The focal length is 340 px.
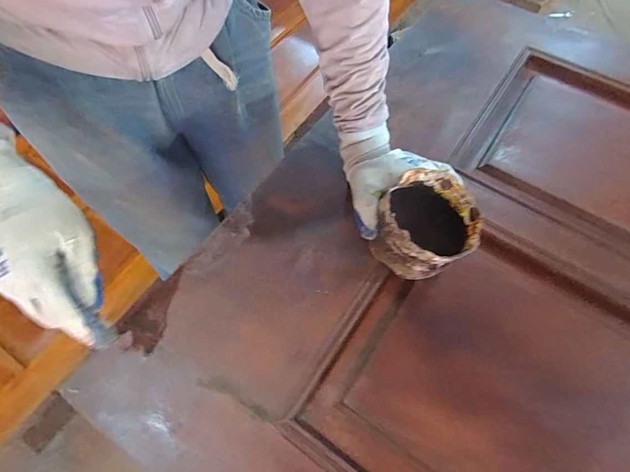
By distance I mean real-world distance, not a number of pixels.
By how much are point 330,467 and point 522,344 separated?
0.219 meters

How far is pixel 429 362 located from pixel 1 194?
38.5 centimetres

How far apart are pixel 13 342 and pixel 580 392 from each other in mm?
1272

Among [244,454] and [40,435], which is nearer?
[244,454]

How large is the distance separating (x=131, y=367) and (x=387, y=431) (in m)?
0.245

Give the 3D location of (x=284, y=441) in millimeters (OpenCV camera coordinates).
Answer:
(-26, 179, 296)

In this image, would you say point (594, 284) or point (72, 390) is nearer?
point (72, 390)

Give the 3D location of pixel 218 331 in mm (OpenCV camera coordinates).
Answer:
(-94, 94, 339)

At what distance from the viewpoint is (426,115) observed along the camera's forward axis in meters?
0.469

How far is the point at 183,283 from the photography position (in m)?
0.365

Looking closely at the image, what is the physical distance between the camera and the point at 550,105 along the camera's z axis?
48.4 centimetres

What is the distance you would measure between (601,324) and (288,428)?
0.338m

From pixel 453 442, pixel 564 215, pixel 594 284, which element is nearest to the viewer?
pixel 453 442

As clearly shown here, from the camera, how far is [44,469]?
947mm

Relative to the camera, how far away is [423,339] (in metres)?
0.331

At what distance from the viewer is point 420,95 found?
0.492 meters

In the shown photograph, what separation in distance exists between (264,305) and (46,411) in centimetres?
93.7

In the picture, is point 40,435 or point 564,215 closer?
point 564,215

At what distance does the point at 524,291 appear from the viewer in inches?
14.27

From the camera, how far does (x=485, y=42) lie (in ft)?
1.799

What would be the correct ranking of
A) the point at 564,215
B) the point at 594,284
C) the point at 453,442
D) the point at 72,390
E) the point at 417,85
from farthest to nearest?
the point at 417,85, the point at 564,215, the point at 594,284, the point at 72,390, the point at 453,442

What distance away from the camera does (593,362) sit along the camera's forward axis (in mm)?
316

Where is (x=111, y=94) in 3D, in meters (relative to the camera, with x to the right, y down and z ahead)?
(-0.232, -0.163, 0.405)
